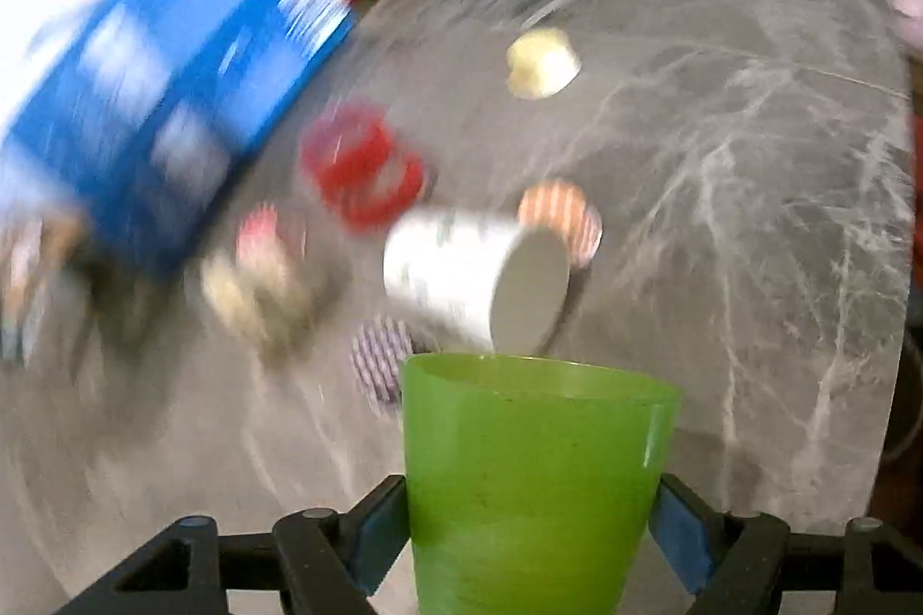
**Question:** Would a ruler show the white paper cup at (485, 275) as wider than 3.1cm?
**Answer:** yes

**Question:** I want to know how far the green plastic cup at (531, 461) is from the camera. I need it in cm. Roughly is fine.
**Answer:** ~12cm

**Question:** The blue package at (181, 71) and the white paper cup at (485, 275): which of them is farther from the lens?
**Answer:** the blue package

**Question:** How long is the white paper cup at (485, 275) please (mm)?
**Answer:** ~99mm

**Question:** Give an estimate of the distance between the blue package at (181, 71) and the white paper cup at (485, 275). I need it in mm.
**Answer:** ~317mm

